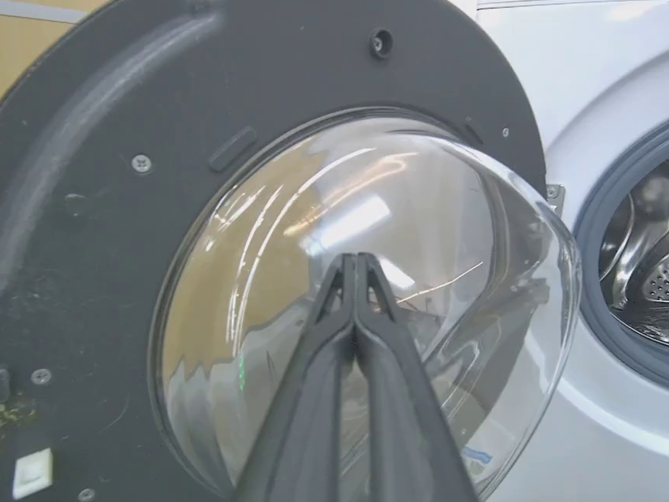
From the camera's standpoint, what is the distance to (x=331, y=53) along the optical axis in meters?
0.197

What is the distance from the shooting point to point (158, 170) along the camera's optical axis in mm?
170

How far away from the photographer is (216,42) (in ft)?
0.550

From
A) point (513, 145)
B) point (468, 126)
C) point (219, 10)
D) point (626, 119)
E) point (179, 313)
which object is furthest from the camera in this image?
point (626, 119)

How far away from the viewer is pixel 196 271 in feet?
0.611

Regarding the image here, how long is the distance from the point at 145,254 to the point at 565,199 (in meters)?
0.422

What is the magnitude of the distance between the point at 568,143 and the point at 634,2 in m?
0.138

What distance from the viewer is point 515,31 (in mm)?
364

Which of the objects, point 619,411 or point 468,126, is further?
point 619,411

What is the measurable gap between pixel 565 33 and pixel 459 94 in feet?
0.641

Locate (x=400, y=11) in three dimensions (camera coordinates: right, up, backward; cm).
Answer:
(3.7, 13.8, -21.0)

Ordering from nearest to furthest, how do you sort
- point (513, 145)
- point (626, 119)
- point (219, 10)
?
point (219, 10) < point (513, 145) < point (626, 119)

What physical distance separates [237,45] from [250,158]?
5.2cm

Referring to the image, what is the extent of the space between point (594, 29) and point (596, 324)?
326 millimetres

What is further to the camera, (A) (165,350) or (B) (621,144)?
(B) (621,144)

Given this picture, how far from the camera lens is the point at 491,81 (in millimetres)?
270

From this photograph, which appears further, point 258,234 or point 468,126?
point 468,126

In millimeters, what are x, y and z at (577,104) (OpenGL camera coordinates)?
(246, 149, -359)

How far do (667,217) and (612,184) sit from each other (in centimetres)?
41.5

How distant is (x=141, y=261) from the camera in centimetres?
17.7

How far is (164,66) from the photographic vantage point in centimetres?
15.9

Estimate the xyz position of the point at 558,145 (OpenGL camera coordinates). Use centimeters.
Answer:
(24.3, 11.5, -39.0)

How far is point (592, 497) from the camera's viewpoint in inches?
19.27
